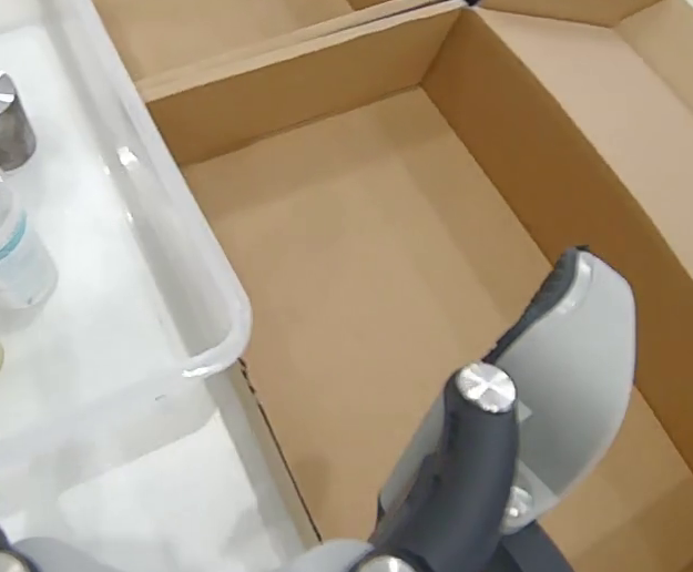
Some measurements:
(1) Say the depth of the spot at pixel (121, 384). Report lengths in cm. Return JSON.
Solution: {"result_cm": 26.2}
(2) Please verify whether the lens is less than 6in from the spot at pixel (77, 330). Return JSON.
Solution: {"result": false}
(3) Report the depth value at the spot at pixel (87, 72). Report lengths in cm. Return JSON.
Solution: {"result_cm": 27.4}
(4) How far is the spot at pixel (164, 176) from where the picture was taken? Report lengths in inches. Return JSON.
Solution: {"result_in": 7.9}
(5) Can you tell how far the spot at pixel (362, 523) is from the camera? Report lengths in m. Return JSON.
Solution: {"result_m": 0.270}
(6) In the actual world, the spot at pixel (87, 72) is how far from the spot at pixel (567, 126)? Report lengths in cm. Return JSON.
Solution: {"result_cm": 27.2}
